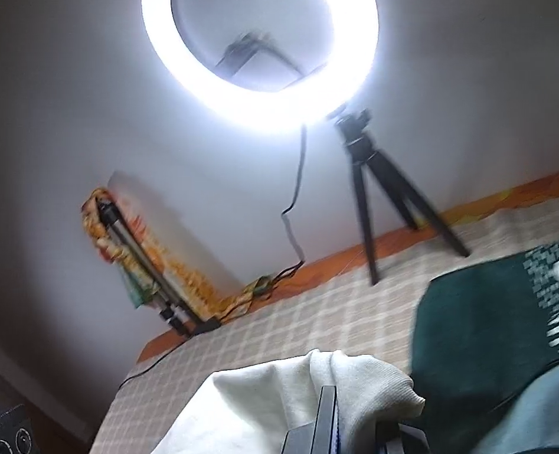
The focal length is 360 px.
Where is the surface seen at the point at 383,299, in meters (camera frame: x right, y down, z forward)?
(0.117, 0.081, 0.388)

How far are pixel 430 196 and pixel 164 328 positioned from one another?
2.115ft

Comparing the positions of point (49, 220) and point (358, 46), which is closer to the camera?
point (358, 46)

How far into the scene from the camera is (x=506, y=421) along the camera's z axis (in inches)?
6.15

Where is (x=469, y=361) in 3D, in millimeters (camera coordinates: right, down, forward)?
(123, 86, 199)

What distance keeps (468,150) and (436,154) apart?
1.77 inches

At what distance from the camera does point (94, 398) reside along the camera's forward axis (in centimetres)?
125.8

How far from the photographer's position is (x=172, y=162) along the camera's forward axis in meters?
0.554

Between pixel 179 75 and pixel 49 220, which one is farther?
pixel 49 220

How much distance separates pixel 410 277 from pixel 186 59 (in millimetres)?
368

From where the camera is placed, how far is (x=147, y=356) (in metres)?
0.760

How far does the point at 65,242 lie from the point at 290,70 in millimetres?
664

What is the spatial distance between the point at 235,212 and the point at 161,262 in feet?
0.597

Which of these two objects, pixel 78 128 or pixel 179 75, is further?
pixel 78 128

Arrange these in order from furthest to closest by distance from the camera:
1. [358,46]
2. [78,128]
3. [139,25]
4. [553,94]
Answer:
[78,128], [139,25], [553,94], [358,46]

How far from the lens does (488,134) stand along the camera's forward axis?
40.5cm

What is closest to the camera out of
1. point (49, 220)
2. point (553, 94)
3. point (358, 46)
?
point (358, 46)

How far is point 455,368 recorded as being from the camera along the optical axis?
20.1cm

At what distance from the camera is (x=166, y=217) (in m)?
0.621

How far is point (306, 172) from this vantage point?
1.657 ft

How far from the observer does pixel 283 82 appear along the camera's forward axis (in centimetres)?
37.9

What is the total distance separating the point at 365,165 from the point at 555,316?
0.255 m

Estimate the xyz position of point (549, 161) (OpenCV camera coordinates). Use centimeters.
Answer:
(35.5, -10.9, 38.6)
